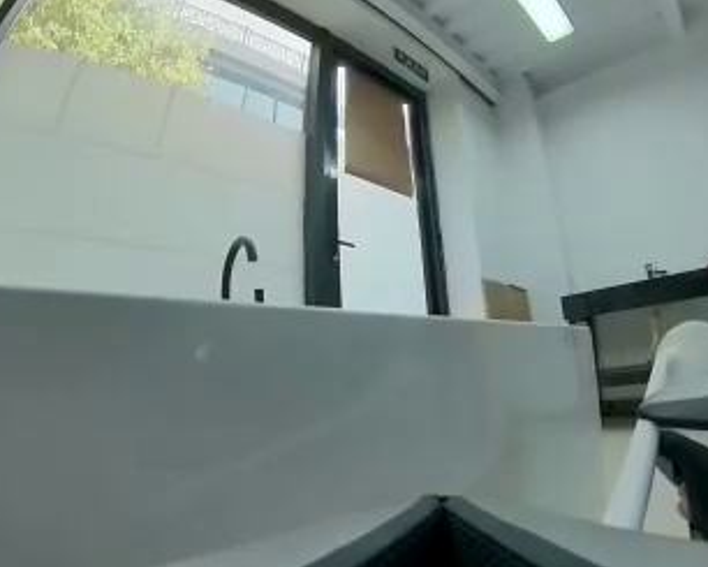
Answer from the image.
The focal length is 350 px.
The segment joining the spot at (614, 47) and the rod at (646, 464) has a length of 328.5 cm.
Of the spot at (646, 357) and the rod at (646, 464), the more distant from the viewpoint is the spot at (646, 357).
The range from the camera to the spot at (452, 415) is 36.0 cm.
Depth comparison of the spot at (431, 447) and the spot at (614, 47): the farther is the spot at (614, 47).
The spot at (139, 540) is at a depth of 17.6 cm.
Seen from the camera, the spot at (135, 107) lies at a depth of 139.2 cm.
